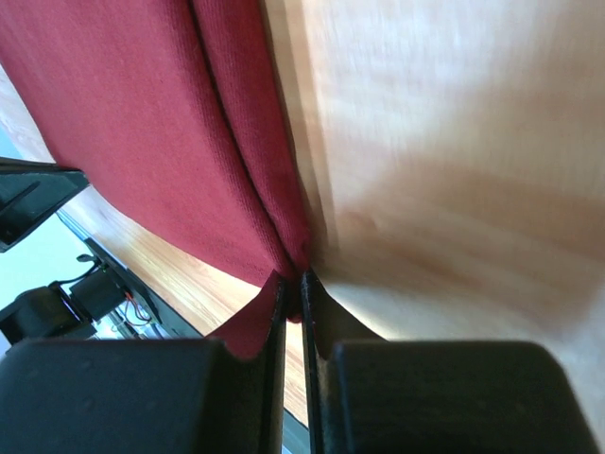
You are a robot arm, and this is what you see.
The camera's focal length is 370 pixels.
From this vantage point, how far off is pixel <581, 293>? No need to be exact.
Approx. 7 cm
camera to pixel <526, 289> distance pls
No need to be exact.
Approx. 8 cm
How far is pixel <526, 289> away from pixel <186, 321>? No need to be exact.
Approx. 39 cm
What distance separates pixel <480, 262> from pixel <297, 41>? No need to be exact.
Approx. 7 cm
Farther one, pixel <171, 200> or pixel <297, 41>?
Pixel <171, 200>
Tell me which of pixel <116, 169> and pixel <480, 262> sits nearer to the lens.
Pixel <480, 262>
